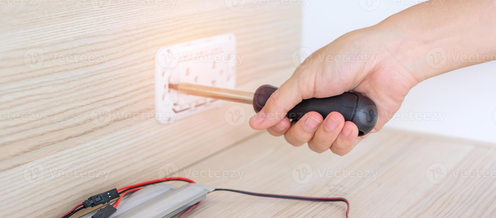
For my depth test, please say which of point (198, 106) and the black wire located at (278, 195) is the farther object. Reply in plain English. As for point (198, 106) and the black wire located at (278, 195), the farther away is point (198, 106).
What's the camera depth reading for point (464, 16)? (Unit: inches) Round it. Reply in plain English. The distance from the camera to point (464, 16) is 20 inches.
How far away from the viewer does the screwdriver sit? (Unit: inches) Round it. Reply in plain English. Measured from the camera, the screwdriver is 19 inches away.
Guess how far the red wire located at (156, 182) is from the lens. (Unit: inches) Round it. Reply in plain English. Looking through the camera, the red wire located at (156, 182) is about 20 inches away.
